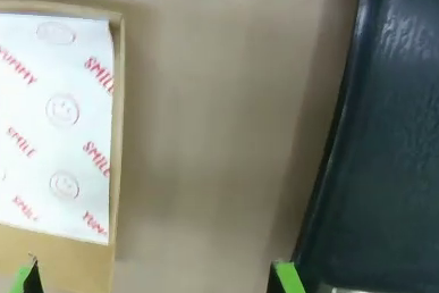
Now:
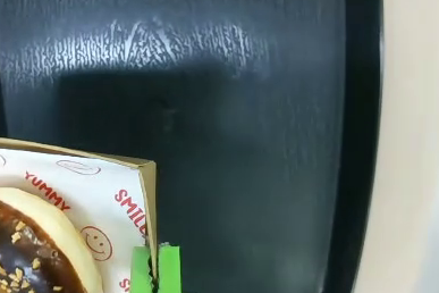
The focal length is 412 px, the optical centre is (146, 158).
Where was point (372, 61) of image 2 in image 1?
out of view
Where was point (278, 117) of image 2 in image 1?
out of view
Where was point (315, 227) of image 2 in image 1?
out of view
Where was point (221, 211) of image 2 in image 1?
out of view
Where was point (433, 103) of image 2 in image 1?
out of view
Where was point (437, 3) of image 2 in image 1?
out of view
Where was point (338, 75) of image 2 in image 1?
out of view
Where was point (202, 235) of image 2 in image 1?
out of view
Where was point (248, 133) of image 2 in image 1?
out of view
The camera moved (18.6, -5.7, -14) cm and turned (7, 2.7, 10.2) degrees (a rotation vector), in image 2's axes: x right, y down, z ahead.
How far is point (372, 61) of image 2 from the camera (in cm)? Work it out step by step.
Same point in image 1: out of view, so can't triangulate
Depth ≈ 24.3 cm
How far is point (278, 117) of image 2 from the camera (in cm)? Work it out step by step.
Same point in image 1: out of view, so can't triangulate
Depth ≈ 28.1 cm
